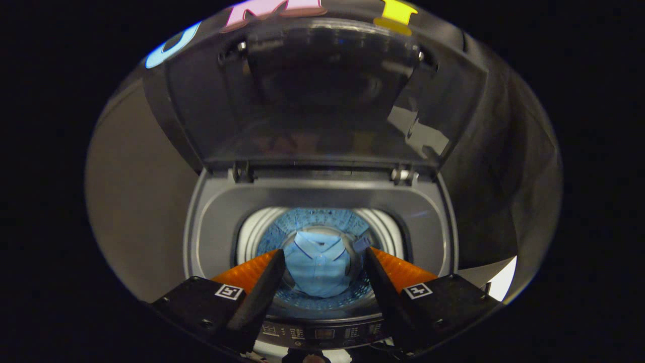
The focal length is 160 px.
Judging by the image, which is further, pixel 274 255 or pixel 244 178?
pixel 244 178

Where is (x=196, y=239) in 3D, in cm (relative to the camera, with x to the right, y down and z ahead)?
(-18.0, 8.8, 15.5)

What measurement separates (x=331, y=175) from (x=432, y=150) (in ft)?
0.559

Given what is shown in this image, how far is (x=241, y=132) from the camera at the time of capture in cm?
17.4

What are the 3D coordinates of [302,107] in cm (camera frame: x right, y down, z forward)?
(-2.7, -9.5, 15.6)

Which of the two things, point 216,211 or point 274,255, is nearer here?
point 274,255

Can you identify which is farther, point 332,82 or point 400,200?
point 400,200

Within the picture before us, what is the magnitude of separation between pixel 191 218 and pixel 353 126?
26.3 centimetres

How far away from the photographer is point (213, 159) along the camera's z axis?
0.665 feet

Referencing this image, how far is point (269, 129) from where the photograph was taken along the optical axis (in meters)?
0.176

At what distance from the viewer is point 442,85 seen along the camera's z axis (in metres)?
0.116

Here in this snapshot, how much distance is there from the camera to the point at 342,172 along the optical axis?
0.800 ft

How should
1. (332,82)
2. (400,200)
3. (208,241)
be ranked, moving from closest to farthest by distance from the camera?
(332,82)
(208,241)
(400,200)

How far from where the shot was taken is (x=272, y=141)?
0.192 meters

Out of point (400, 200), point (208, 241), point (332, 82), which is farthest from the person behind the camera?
point (400, 200)

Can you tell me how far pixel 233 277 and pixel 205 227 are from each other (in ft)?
0.468

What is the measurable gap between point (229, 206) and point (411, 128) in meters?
0.301

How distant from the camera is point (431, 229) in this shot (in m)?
0.200

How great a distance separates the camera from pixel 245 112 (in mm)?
149

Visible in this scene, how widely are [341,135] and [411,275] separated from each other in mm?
184

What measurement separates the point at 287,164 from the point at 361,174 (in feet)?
0.366

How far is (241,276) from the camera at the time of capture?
0.284ft

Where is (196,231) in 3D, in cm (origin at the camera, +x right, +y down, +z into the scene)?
(-18.4, 7.7, 16.1)
